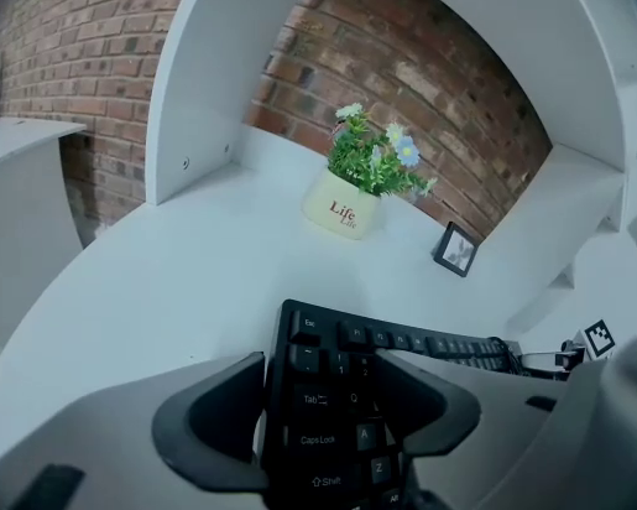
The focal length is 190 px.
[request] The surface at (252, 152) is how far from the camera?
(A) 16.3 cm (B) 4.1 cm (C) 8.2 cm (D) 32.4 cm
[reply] (D) 32.4 cm
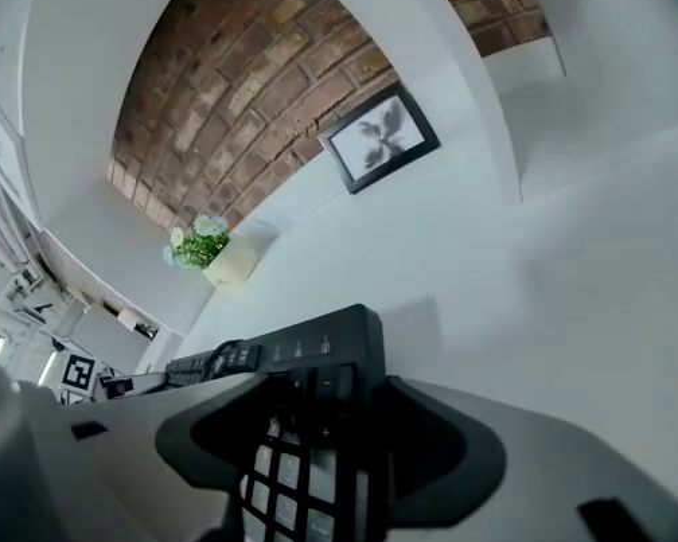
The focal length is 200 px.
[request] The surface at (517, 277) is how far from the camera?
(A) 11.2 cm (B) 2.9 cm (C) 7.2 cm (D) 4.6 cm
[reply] (A) 11.2 cm
